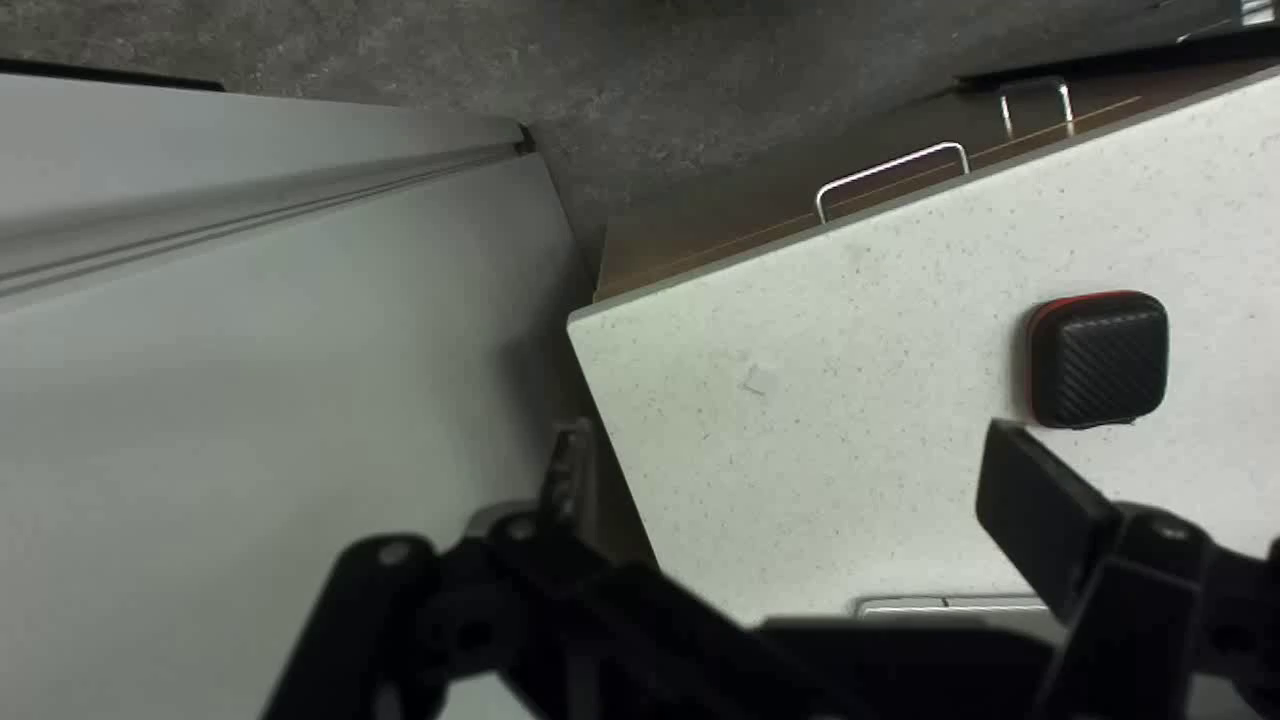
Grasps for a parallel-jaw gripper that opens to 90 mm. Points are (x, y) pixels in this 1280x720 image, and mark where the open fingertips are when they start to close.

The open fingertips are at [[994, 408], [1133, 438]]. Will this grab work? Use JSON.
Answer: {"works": false, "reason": "slips"}

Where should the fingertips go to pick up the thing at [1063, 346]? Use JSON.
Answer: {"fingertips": [[1042, 431], [1066, 282]]}

